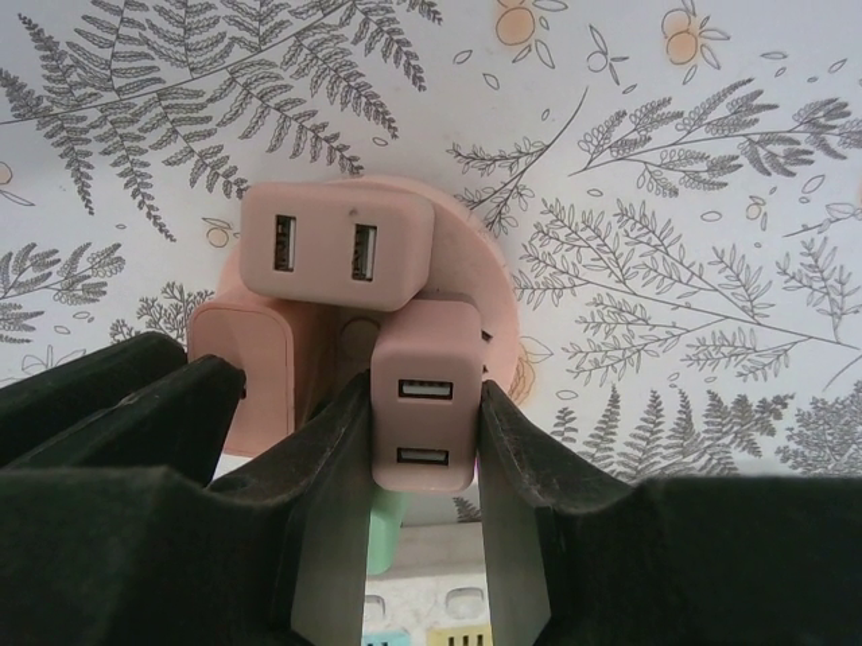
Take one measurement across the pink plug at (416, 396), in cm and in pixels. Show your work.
Physical size ≈ 2.5 cm
Edges: (372, 396), (480, 396)
Apparent size = 480 - 372 = 108 px
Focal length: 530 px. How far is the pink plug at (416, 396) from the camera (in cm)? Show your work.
Distance from the camera = focal length * physical size / apparent size = 530 * 2.5 / 108 = 12.3 cm
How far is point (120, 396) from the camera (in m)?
0.12
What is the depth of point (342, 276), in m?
0.12
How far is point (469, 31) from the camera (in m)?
0.17
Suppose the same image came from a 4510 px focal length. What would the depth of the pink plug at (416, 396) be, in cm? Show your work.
Distance from the camera = focal length * physical size / apparent size = 4510 * 2.5 / 108 = 104.4 cm
